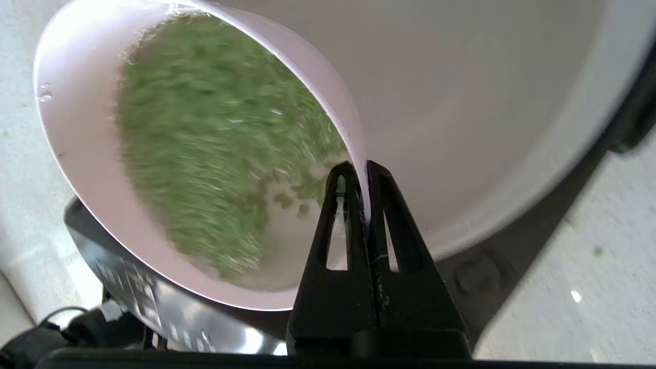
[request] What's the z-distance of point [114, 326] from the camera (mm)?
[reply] Roughly 461 mm.
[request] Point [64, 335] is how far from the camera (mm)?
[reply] Roughly 430 mm.
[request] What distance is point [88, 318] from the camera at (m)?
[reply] Roughly 0.452 m.
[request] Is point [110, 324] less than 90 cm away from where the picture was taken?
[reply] Yep.
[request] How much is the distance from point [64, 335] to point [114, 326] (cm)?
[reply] Roughly 5.5 cm.
